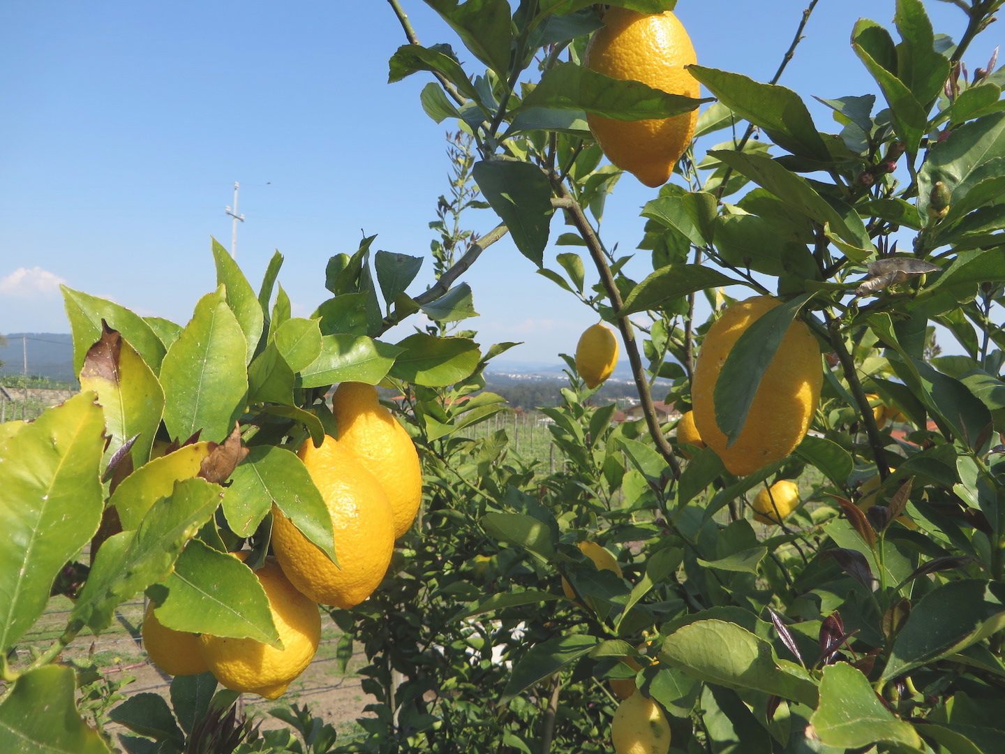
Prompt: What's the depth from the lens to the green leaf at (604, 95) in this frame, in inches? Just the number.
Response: 14.5

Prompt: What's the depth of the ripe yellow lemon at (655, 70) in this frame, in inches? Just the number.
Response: 16.7

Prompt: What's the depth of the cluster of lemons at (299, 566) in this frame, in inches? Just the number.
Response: 15.5

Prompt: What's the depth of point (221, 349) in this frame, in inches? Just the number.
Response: 14.6

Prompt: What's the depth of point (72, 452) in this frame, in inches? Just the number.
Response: 11.0

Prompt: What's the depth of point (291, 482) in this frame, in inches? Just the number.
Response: 13.8

